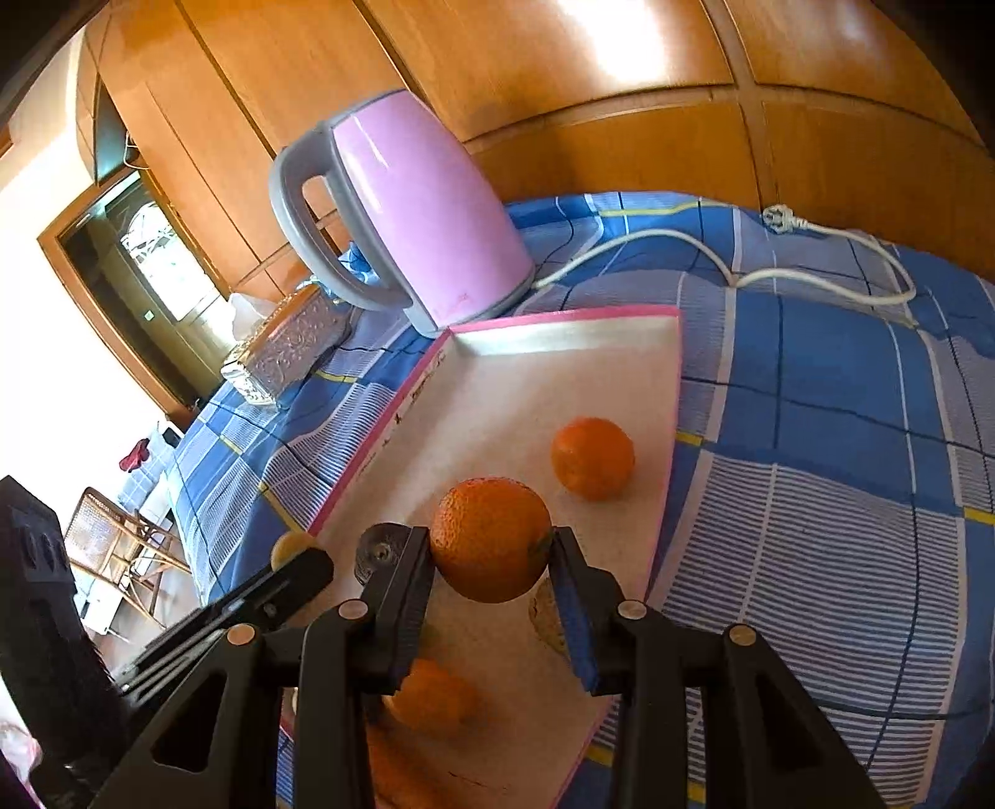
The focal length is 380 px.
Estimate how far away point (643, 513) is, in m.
0.166
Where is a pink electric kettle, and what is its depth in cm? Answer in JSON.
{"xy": [426, 220], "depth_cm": 28.1}
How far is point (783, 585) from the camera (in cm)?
11.7
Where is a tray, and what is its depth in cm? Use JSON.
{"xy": [482, 406], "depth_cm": 26.7}
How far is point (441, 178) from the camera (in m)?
0.265
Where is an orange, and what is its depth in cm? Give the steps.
Location: (492, 526)
Edge pixels: (430, 540), (550, 540)
Apparent size = 550 - 430 = 120 px
Physical size: about 3.6 cm
Distance from the camera = focal length * physical size / apparent size = 380 * 3.6 / 120 = 11.4 cm
